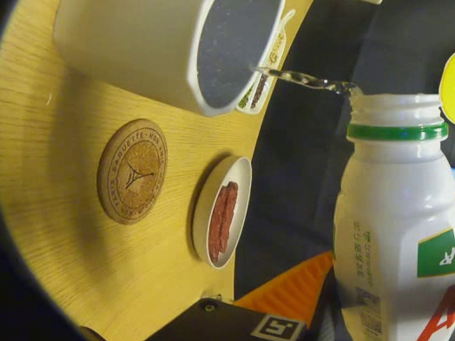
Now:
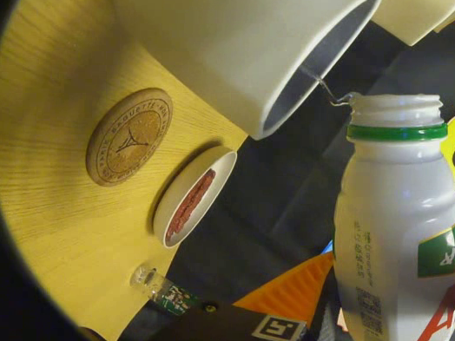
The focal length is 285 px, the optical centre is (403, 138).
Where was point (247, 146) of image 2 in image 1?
[262, 150]
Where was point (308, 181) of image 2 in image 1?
[333, 163]
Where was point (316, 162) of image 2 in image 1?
[333, 142]
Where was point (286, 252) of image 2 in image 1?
hidden
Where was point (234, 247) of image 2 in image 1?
[287, 248]
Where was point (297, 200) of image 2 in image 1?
[329, 184]
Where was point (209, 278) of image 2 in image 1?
hidden
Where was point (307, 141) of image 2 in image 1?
[317, 125]
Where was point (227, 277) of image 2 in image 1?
hidden
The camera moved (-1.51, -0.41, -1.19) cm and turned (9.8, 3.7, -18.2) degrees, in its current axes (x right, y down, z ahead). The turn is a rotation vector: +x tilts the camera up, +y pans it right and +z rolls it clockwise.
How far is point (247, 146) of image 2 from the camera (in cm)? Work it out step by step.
In image 1: (262, 150)
Lens distortion: too large to triangulate
Depth ≈ 64.2 cm
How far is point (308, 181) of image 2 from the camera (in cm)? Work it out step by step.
In image 1: (333, 163)
Lens distortion: too large to triangulate
Depth ≈ 69.6 cm
